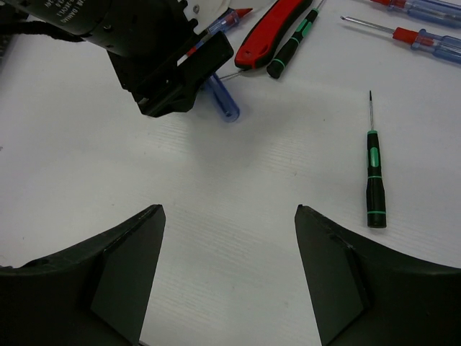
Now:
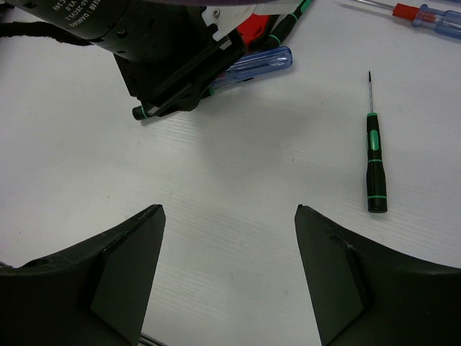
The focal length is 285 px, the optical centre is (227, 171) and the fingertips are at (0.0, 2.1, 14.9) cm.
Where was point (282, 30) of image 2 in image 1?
[285, 54]
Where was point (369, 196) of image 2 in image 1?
[368, 211]
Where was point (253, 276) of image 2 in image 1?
[254, 287]
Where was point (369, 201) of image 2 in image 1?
[369, 216]
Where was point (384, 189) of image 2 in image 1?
[383, 205]
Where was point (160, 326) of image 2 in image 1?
[160, 335]
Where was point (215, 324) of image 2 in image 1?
[216, 335]
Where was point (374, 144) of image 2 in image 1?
[374, 161]
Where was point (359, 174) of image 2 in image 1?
[359, 189]
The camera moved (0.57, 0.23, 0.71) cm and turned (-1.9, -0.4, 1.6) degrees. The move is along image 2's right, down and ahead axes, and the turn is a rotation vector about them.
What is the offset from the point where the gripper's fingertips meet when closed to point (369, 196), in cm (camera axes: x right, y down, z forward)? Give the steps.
In image 1: (368, 211)
Lens distortion: small
Without the rotation = (368, 211) rotated by (1.9, 0.4, -1.6) degrees = (371, 198)
Parallax in x = 371 - 369 = 2 px, too small to triangulate
Estimated depth: about 26.0 cm
Right of the camera = (x - centre x) * depth / focal length = (369 - 227) * 26.0 / 285 = 13.0 cm
Down from the camera = (y - centre y) * depth / focal length = (196 - 171) * 26.0 / 285 = 2.3 cm
From the fingertips = (right, down, depth) - fingertips = (13.0, 2.3, 26.0) - (0.0, 2.1, 14.9) = (13.0, 0.2, 11.1) cm
Is that point where the fingertips would close? no
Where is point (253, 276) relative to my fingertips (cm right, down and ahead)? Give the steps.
In image 1: (254, 287)
Lens distortion: small
Without the rotation = (254, 287) rotated by (1.9, 0.4, -1.6) degrees = (259, 275)
Parallax in x = 259 - 253 = 6 px, too small to triangulate
Estimated depth: about 27.9 cm
Right of the camera = (x - centre x) * depth / focal length = (253 - 227) * 27.9 / 285 = 2.5 cm
Down from the camera = (y - centre y) * depth / focal length = (276 - 171) * 27.9 / 285 = 10.3 cm
From the fingertips = (right, down, depth) - fingertips = (2.5, 10.3, 27.9) - (0.0, 2.1, 14.9) = (2.5, 8.2, 13.0) cm
Is that point where the fingertips would close? no
